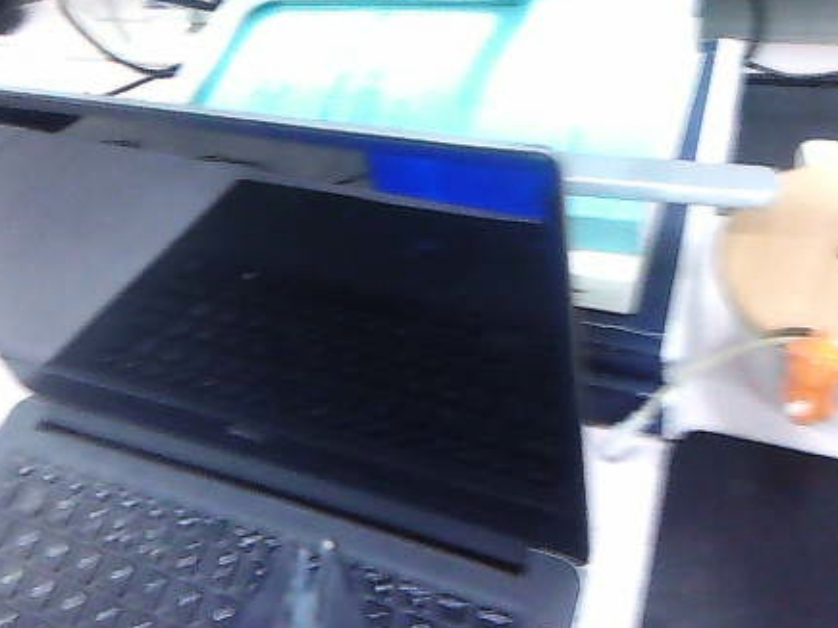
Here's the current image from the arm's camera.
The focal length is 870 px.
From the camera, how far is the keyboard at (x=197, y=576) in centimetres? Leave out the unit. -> 39.7
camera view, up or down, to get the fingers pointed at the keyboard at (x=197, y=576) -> down
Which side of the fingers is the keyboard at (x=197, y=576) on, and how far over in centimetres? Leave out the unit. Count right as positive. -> -8.7
